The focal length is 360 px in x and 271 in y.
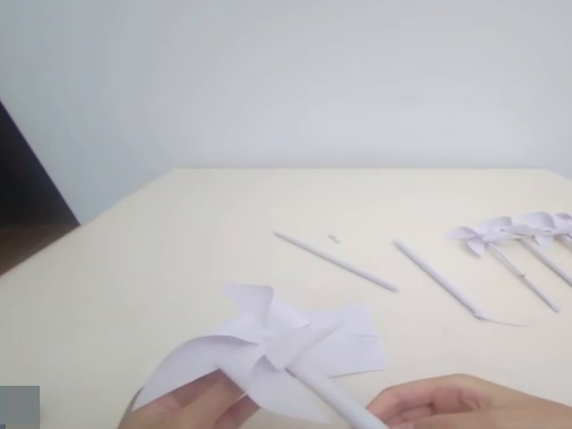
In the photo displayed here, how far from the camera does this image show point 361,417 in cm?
16.6

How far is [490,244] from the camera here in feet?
1.502

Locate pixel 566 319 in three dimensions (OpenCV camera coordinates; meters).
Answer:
(0.280, 0.141, 0.290)

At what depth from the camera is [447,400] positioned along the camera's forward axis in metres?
0.168

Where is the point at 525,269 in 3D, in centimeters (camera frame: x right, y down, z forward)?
(29.7, 9.0, 38.6)

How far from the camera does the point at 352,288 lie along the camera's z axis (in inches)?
15.53

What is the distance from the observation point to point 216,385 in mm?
203

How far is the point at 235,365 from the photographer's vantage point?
0.202 meters

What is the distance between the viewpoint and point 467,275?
392mm

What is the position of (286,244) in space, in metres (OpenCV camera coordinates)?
(0.004, 0.056, 0.520)

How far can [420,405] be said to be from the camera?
0.177m

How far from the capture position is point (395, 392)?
183 millimetres
